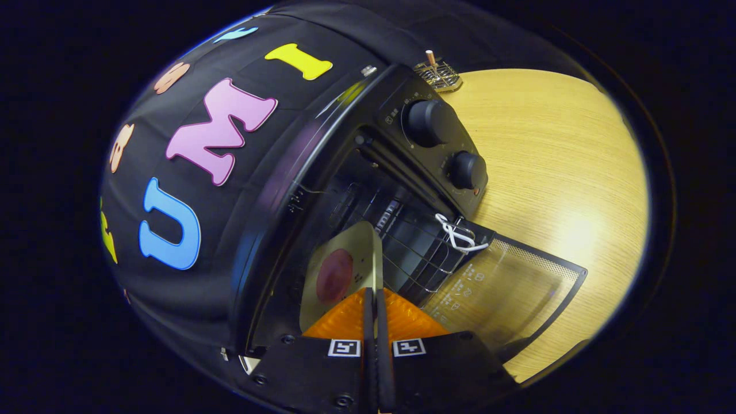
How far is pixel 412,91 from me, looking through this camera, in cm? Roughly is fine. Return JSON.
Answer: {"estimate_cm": 9}
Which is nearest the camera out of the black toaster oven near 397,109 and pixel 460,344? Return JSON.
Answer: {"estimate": "pixel 460,344"}
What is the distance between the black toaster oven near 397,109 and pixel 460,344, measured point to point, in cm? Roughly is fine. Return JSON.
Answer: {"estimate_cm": 14}
